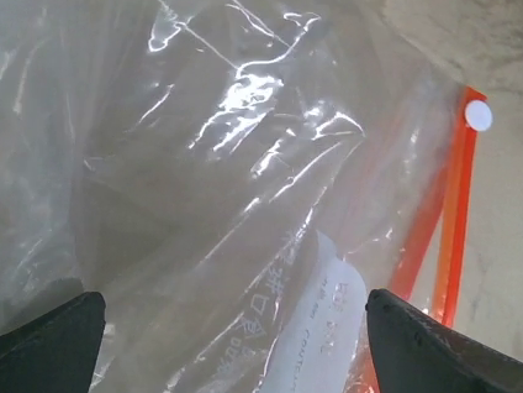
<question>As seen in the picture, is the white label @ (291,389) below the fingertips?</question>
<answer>Yes.</answer>
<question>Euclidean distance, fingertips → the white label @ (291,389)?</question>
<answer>3.2 in.</answer>
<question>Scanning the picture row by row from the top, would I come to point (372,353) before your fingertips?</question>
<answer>No.</answer>
